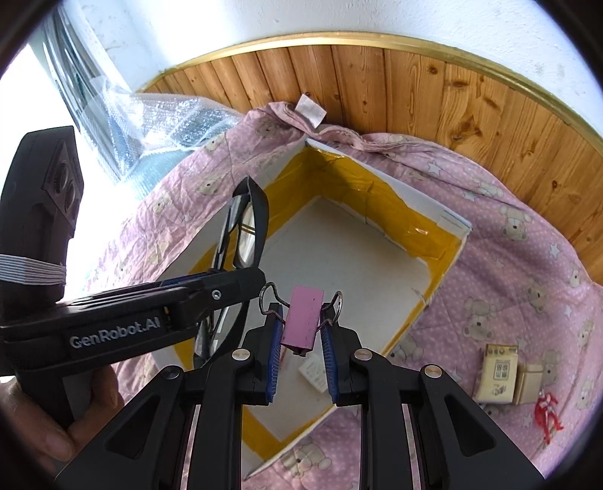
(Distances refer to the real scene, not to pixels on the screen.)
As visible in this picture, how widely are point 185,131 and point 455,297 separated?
740mm

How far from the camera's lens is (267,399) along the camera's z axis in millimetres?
67

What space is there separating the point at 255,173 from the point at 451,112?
1.206 feet

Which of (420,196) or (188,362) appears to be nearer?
(420,196)

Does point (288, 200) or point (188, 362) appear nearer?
point (188, 362)

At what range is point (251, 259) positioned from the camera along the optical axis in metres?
0.149

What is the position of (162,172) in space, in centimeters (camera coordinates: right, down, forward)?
(-41.2, -23.3, 59.1)

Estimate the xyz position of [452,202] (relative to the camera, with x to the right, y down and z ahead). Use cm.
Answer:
(23.6, -7.2, 29.4)

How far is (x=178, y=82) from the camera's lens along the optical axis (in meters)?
0.590

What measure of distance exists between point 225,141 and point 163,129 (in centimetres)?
33.6

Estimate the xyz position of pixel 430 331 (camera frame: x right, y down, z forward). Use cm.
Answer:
(16.6, 10.3, 24.5)

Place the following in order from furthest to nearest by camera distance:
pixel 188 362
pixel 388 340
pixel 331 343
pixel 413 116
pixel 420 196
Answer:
pixel 413 116, pixel 388 340, pixel 188 362, pixel 420 196, pixel 331 343

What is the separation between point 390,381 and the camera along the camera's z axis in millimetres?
63

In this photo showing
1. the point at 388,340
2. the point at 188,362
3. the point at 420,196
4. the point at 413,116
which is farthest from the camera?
the point at 413,116

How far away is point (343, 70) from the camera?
11.59 inches

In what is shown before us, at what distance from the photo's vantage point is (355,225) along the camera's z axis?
334mm

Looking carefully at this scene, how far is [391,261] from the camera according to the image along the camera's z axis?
299 millimetres

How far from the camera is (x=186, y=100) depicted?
546 millimetres

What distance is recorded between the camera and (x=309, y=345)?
11.0 centimetres

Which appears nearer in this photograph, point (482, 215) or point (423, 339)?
point (423, 339)

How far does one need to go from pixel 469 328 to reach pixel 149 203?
650mm

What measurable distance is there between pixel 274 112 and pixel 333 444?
0.596m
